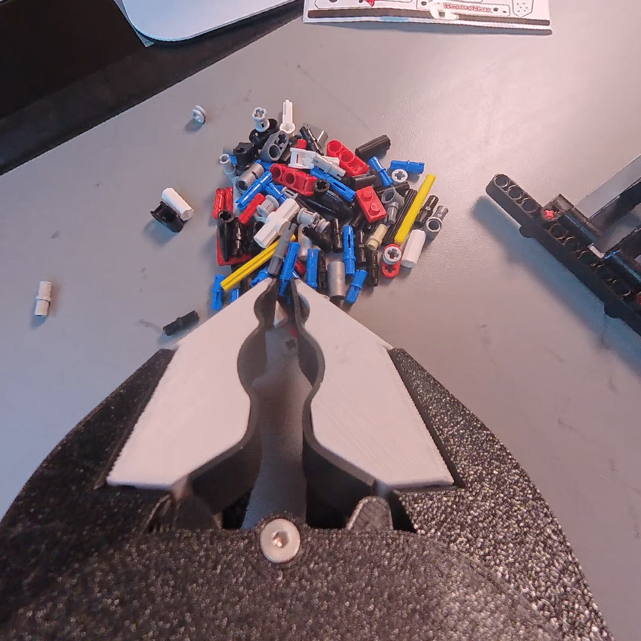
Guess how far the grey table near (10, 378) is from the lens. 14.1 cm
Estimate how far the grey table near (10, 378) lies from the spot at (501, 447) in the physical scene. 18.6 cm
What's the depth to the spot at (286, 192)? 16.2 cm
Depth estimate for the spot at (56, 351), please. 14.5 cm
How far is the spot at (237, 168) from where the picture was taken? 16.2 cm
